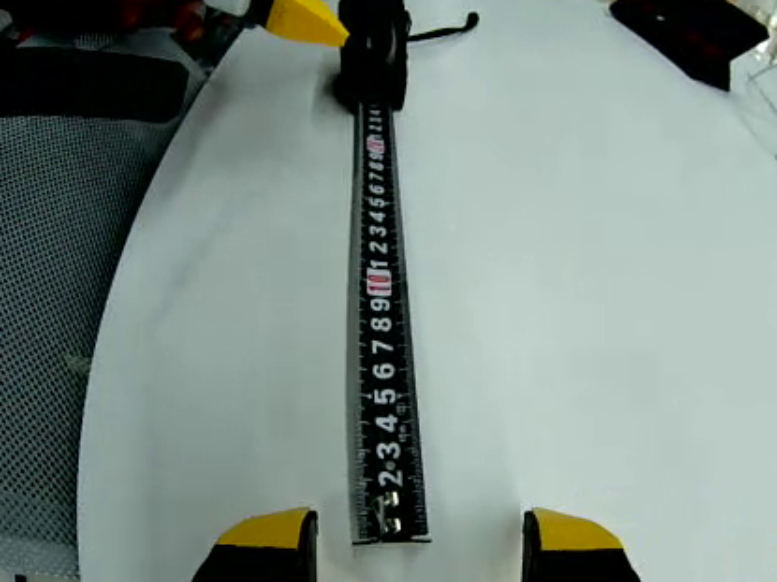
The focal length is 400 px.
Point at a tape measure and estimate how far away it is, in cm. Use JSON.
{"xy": [388, 509], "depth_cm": 12.5}
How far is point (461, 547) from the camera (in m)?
0.12
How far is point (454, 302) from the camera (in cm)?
17.1
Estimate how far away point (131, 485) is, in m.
0.13
